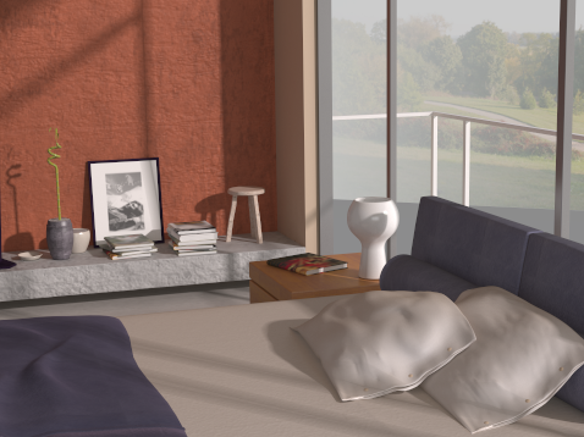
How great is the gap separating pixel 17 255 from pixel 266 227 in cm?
170

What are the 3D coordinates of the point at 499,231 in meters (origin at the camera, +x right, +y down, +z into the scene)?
(0.72, 0.04, 3.81)

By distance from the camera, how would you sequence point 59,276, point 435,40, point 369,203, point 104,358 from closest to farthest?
point 104,358 < point 369,203 < point 59,276 < point 435,40

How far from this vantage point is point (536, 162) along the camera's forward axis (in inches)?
907

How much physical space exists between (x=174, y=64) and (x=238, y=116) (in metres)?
0.55

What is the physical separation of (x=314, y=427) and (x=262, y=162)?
14.4 ft

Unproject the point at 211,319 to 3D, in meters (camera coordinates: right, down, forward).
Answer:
(-0.30, 0.38, 4.07)

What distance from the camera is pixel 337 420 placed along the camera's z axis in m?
3.02

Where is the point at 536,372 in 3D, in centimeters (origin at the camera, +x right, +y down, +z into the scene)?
(68, 43, 305)

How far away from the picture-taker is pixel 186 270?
6586 mm

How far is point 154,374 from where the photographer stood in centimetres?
344

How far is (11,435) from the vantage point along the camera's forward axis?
2832 millimetres

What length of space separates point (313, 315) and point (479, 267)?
2.13 feet

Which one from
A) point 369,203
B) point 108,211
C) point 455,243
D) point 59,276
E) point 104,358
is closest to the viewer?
point 104,358

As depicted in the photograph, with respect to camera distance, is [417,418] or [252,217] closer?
[417,418]

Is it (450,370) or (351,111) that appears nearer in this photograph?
(450,370)

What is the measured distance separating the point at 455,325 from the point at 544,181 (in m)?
20.3

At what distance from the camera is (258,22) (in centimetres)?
707

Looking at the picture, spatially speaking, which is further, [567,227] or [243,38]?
[243,38]

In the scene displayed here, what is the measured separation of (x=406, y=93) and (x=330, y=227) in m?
17.3

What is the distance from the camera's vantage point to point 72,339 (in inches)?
145

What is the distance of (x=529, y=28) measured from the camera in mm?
22609

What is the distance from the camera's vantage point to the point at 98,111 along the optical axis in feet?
22.4
